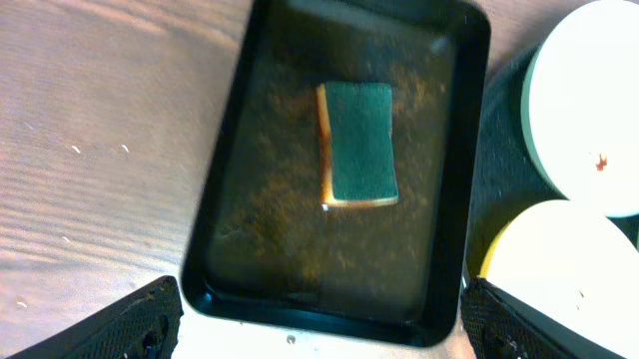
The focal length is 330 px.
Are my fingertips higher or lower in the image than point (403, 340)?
higher
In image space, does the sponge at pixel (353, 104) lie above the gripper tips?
yes
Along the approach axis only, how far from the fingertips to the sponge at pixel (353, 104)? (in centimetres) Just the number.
17.0
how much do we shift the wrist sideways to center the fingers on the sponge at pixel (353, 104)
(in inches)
0.9 right
